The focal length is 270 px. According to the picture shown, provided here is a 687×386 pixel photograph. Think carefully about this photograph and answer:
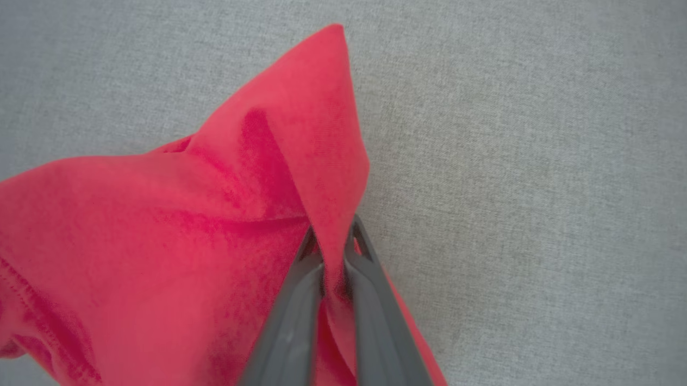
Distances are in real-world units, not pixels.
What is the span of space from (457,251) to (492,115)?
0.256 feet

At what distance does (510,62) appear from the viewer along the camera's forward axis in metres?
0.15

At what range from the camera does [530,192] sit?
142mm

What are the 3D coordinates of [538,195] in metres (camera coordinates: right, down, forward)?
(0.105, 0.001, 0.142)

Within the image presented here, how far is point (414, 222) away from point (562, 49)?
0.458 ft

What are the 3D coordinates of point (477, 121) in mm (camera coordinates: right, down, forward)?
(74, -40, 147)

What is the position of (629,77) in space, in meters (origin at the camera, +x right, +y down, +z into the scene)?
(0.175, -0.071, 0.152)

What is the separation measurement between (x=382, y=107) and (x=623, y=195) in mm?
142

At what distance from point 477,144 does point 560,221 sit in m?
0.06

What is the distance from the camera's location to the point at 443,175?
143 millimetres

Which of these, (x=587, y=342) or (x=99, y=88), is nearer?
(x=587, y=342)

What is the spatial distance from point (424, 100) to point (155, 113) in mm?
154

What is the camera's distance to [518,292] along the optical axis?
0.449 feet

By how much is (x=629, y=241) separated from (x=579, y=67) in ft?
0.34

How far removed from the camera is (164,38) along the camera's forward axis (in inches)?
6.19

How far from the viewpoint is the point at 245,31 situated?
0.16 meters

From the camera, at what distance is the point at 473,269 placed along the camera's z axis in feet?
0.45

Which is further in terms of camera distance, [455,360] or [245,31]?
[245,31]

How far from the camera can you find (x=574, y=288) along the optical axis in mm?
136

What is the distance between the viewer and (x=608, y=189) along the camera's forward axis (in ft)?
0.46
